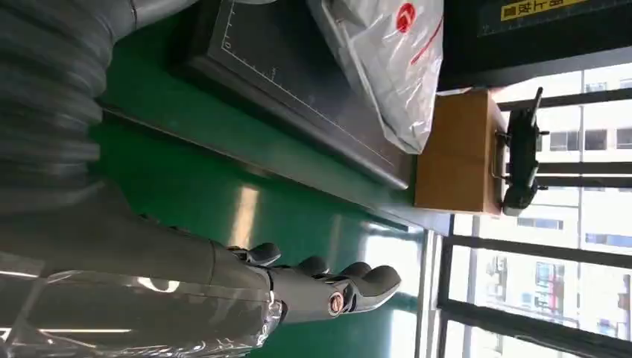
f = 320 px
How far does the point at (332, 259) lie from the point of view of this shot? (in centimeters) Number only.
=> 46.3
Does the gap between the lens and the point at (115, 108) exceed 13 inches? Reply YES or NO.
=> NO.
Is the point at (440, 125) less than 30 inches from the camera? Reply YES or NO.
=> YES.
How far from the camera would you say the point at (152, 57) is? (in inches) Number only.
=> 8.7
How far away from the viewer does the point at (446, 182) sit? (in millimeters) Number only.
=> 575
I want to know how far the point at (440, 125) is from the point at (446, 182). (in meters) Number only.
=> 0.104
